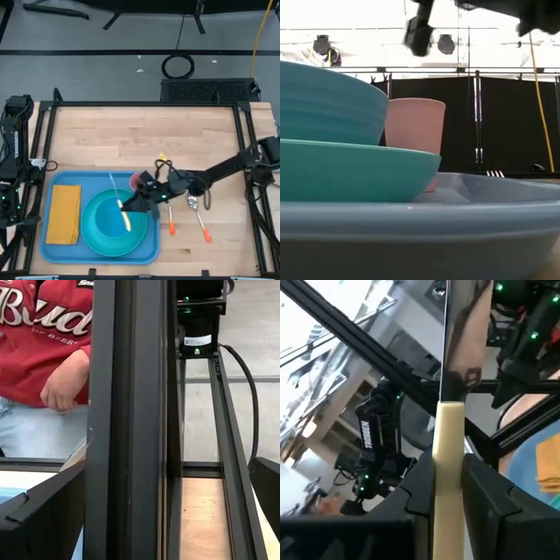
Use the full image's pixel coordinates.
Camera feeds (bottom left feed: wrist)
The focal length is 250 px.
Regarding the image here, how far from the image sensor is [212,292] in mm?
345

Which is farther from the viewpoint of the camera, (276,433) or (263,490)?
(276,433)

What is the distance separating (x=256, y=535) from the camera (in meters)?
0.162

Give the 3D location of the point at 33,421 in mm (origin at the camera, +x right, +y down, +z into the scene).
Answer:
(-265, 3, 630)

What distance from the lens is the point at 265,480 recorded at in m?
0.094

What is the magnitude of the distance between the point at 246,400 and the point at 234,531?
1.671m

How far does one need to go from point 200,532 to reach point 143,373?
16.7 centimetres

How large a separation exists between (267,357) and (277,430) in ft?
3.255

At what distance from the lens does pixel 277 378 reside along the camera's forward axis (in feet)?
6.106

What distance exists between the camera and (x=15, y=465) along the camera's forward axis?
285mm

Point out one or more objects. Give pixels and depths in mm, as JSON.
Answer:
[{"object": "red shirt", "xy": [44, 334], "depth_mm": 664}]

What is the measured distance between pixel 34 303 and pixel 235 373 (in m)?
1.713

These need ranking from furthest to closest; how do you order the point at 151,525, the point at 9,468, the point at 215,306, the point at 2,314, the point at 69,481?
the point at 2,314 → the point at 215,306 → the point at 9,468 → the point at 69,481 → the point at 151,525

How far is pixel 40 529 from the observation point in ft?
0.219

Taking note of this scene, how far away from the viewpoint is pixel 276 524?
88 millimetres

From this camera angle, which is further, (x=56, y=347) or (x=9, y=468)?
(x=56, y=347)

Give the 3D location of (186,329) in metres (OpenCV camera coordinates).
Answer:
(0.071, -0.136, 0.376)

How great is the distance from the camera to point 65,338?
2.201ft
